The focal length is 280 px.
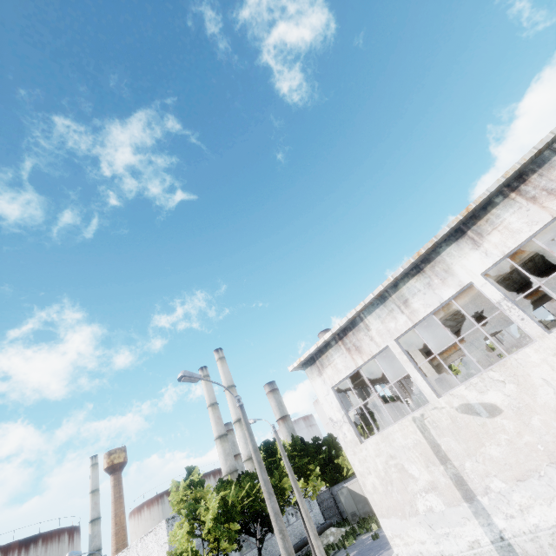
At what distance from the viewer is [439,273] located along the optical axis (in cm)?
1112

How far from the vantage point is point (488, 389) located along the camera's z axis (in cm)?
945

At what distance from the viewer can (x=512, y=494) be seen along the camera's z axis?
8.64 metres

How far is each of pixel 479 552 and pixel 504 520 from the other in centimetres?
142

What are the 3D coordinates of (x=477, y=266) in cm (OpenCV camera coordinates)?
(735, -43, 1024)

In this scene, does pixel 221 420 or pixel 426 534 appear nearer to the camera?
pixel 426 534

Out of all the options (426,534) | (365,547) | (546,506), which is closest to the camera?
(546,506)

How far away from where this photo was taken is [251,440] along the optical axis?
10977mm

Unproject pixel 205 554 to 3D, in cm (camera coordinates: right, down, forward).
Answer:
(-507, 1935, 1944)

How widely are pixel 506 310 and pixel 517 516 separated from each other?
247 inches

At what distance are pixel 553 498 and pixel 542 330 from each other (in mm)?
4767

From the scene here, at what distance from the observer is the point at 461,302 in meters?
12.9

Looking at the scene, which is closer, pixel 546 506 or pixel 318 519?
pixel 546 506

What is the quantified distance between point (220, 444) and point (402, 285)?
2069 inches

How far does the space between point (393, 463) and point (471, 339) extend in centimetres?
1612

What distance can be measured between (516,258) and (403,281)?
4.72m

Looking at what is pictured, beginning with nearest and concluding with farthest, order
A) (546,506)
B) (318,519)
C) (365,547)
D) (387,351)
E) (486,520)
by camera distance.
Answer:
(546,506), (486,520), (387,351), (365,547), (318,519)

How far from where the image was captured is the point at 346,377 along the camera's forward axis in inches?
531

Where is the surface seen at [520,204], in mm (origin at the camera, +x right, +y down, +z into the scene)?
(8407, -2542, 9625)

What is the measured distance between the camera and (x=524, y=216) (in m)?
9.51

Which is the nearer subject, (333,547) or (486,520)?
(486,520)

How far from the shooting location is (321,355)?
14492 mm

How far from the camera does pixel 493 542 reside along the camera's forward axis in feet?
28.8
